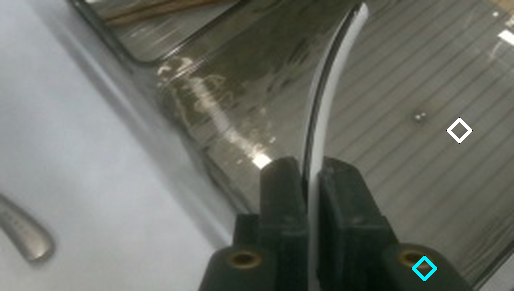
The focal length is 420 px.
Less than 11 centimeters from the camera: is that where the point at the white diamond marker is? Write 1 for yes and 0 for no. 0
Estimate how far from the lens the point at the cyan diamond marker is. 6.8 centimeters
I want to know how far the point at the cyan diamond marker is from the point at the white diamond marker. 21.8 centimeters
